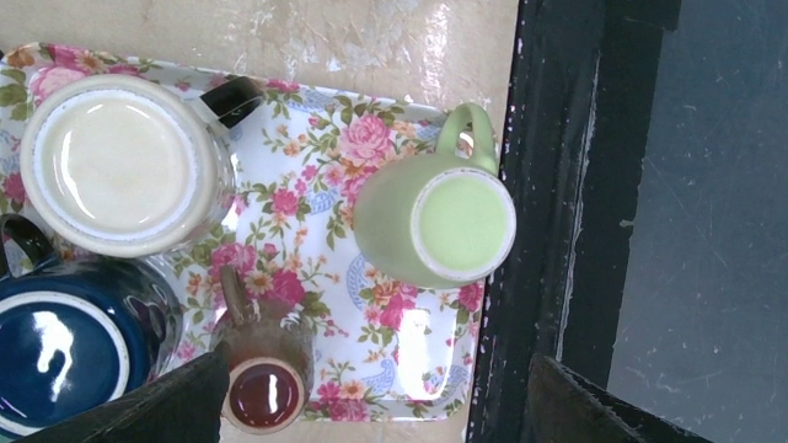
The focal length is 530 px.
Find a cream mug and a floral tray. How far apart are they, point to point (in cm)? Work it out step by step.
Cream mug: at (128, 172), depth ≈ 23.8 cm
Floral tray: at (396, 330), depth ≈ 36.9 cm
Offset across the image ≈ 14.6 cm
Depth offset = 36.9 - 23.8 = 13.1 cm
Distance = √(offset across the image² + depth offset²) = √(14.6² + 13.1²) = 19.6 cm
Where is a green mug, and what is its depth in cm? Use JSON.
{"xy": [435, 219], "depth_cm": 26.0}
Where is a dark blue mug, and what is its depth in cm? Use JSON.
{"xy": [66, 332], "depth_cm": 23.9}
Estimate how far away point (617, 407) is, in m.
0.10
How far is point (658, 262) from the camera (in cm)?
41.1
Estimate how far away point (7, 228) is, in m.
0.28
